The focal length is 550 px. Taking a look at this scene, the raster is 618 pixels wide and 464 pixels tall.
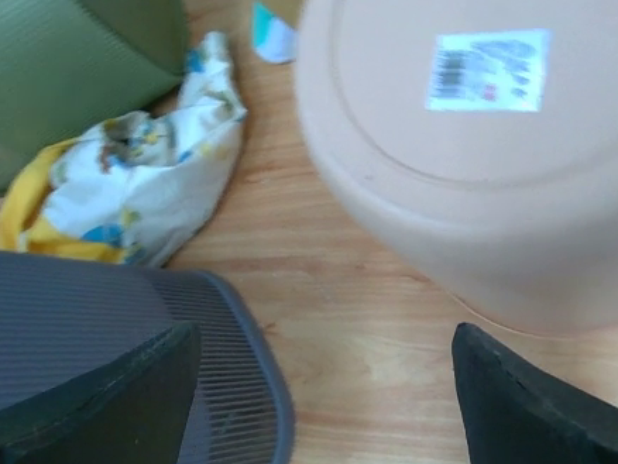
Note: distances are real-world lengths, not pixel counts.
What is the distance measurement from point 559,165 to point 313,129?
4.10 inches

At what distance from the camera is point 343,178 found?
231 mm

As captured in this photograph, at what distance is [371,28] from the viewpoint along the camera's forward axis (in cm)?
23.9

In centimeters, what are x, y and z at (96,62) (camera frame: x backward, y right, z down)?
(-55.8, -20.6, -16.5)

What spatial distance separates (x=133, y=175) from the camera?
527 millimetres

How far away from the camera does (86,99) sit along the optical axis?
23.58 inches

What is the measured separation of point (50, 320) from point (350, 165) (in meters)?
0.24

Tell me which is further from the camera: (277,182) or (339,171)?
(277,182)

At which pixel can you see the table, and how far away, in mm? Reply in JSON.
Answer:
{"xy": [367, 391], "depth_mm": 462}

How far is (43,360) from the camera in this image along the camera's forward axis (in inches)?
13.20

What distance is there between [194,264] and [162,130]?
0.14 meters

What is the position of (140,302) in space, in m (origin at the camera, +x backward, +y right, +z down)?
(-0.438, -0.132, 0.056)

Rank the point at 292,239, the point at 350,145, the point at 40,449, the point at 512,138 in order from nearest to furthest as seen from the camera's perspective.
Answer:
the point at 40,449, the point at 512,138, the point at 350,145, the point at 292,239

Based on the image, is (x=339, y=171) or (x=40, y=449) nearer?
(x=40, y=449)

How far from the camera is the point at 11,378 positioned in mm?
314

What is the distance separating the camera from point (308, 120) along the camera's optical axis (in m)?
0.25

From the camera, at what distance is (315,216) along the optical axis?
527 millimetres

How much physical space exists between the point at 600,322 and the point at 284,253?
0.29 meters
